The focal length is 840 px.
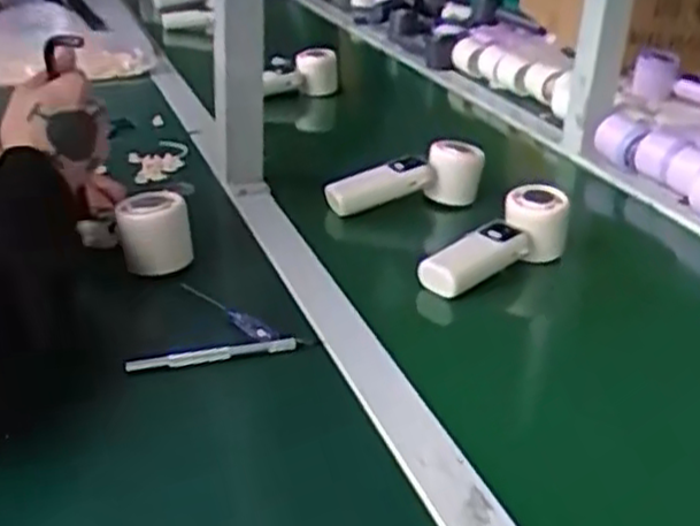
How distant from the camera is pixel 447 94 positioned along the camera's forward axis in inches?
56.27

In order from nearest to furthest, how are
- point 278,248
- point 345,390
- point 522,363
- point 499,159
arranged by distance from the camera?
point 345,390 < point 278,248 < point 522,363 < point 499,159

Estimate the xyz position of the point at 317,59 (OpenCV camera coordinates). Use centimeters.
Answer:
(-4.6, -29.4, 121.4)

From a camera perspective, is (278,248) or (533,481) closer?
(278,248)

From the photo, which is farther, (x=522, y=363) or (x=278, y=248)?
(x=522, y=363)

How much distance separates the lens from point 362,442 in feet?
2.11

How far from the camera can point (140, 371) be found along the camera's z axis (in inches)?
22.84

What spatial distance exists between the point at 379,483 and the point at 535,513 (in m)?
0.78

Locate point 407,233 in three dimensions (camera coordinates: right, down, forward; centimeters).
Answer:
(6.2, -3.2, 90.7)

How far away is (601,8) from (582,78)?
0.291ft

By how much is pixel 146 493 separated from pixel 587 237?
2.321ft

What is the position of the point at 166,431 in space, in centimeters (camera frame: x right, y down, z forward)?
(-12.8, 11.7, 59.1)

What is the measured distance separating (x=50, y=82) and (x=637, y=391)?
37.50 inches

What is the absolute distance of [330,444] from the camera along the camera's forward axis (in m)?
0.64

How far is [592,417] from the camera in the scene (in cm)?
128.3

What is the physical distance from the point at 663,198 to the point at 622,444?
1.762 feet

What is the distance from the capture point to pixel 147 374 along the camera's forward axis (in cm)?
58.5

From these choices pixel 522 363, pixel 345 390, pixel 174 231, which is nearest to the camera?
pixel 345 390

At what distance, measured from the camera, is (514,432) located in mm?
1313

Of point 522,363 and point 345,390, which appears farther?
point 522,363

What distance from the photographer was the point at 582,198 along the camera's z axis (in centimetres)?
105.7

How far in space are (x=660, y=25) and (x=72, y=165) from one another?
86.2 cm

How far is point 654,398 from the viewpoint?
1.27m
